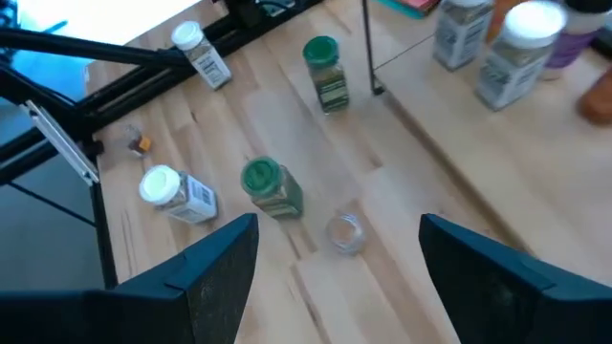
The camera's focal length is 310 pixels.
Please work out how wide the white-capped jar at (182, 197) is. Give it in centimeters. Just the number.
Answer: 5.5
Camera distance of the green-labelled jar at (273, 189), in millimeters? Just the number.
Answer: 320
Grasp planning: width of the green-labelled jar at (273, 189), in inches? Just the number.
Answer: 2.1
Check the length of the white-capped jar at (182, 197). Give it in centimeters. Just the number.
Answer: 10.8
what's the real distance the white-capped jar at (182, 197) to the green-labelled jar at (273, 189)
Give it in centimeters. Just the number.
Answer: 12.5
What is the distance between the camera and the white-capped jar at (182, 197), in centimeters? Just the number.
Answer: 36.9
